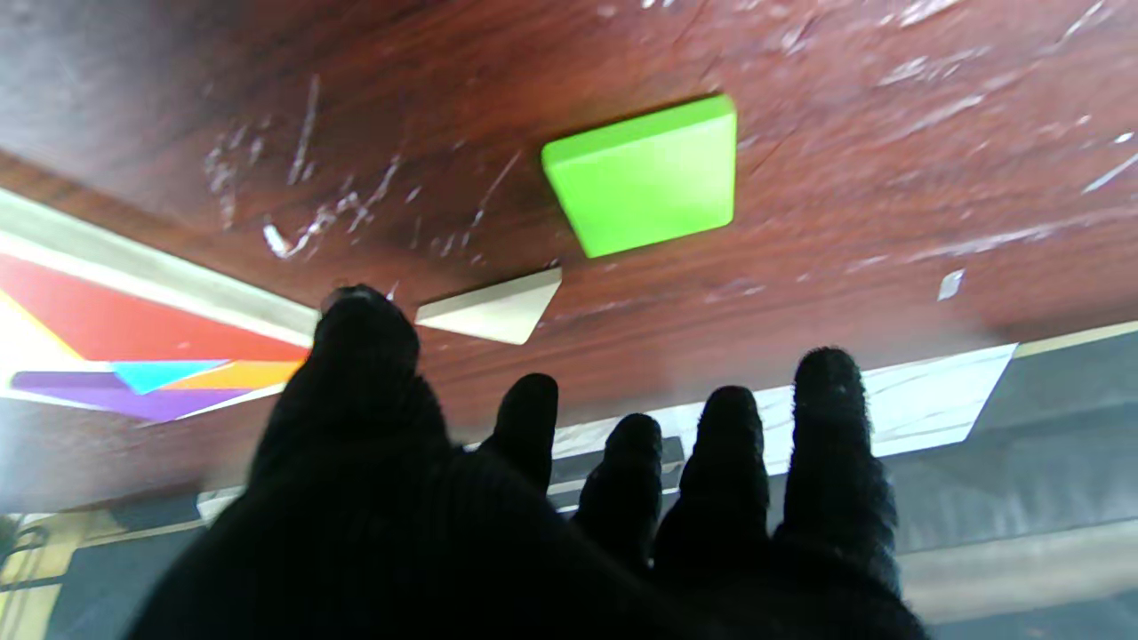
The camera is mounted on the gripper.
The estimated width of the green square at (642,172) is 5.0 cm.
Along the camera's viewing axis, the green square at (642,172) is 13.3 cm out.
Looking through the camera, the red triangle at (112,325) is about 16.3 cm away.
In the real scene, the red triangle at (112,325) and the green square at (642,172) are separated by 18.3 cm, point to point.
